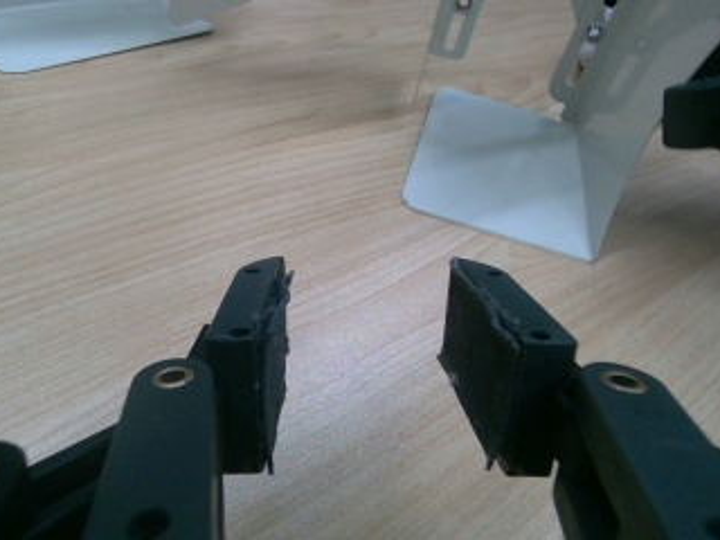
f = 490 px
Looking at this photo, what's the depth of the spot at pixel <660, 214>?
about 257 millimeters
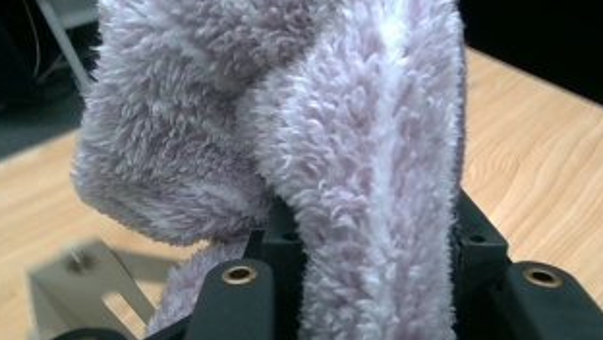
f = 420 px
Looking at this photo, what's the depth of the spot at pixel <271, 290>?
about 68 millimeters
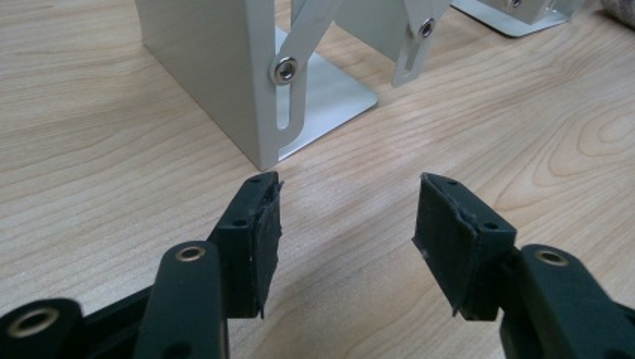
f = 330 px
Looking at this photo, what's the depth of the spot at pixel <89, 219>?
about 131 millimeters
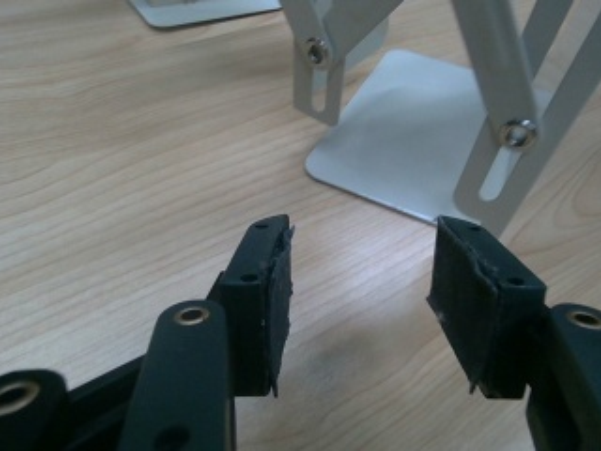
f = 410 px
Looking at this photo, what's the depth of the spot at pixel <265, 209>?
about 164 millimeters
